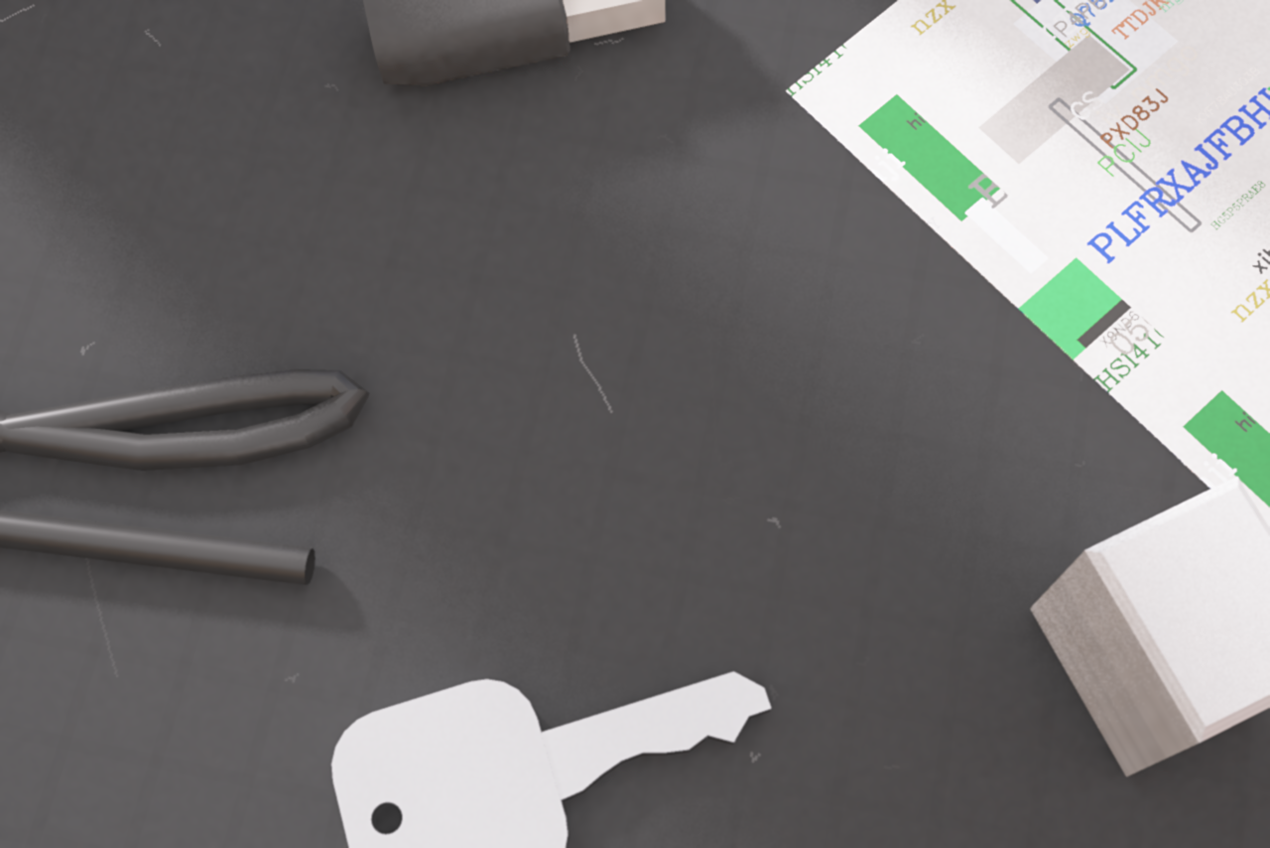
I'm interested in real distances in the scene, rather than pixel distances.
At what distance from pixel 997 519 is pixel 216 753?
107 millimetres

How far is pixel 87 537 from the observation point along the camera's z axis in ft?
0.678

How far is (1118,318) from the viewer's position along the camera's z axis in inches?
8.63

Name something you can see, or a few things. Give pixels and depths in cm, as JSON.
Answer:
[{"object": "block", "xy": [1169, 626], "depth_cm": 17.3}]

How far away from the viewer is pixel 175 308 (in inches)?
8.79

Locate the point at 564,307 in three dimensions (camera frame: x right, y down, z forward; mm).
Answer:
(-10, -16, 222)

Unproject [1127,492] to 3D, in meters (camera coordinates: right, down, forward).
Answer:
(0.066, 0.009, 0.211)

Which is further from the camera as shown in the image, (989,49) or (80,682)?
(989,49)

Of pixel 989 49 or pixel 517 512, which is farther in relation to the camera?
pixel 989 49

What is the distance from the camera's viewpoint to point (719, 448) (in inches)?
8.44

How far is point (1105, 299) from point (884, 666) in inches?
2.43

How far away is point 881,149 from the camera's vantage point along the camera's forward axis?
0.751ft

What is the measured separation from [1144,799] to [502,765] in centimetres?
8.1

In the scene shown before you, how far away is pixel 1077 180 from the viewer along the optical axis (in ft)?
0.744

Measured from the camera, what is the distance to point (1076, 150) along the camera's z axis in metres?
0.228

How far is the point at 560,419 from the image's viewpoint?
8.51 inches

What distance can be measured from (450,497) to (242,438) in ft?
0.095
